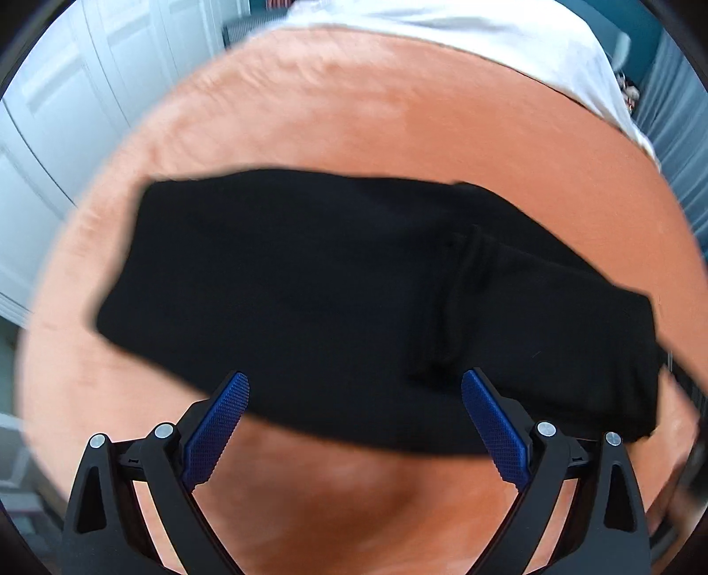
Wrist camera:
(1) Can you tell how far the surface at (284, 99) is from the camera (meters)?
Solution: 0.318 m
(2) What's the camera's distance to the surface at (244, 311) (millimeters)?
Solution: 183 mm
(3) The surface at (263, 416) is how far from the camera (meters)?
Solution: 0.162 m
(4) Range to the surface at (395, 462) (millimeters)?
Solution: 156 mm
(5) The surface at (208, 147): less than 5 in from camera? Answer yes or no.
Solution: no
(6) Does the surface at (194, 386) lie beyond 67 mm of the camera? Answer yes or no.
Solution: yes
